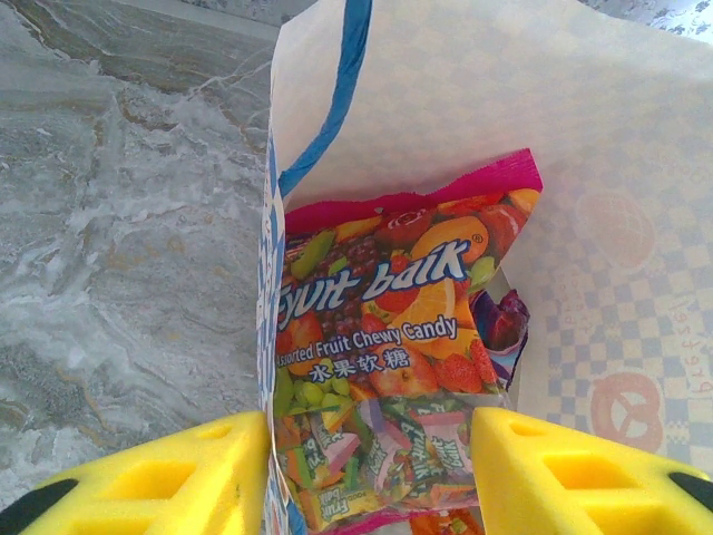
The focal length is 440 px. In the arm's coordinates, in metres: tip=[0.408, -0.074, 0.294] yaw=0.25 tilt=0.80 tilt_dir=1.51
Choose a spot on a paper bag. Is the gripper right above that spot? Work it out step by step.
Paper bag: pixel (399, 94)
Going straight down, the gripper lands at: (264, 412)
Error right in the image ≈ 0.038 m
Error up in the image ≈ 0.150 m
Image right, in the arm's axes = (cos(yaw), sin(yaw)) = (cos(0.25), sin(0.25)) = (0.969, 0.247)
Image up, in the arm's axes = (-sin(yaw), cos(yaw)) = (-0.247, 0.969)
Move = error right × image right + error up × image up = 0.038 × (0.969, 0.247) + 0.150 × (-0.247, 0.969) = (0.000, 0.155) m
New position = tip + move = (0.408, -0.074) + (0.000, 0.155) = (0.408, 0.081) m
Length of the move = √(0.000² + 0.155²) = 0.155 m
Lined up (within 0.02 m)? 0.155 ≥ 0.02, so no
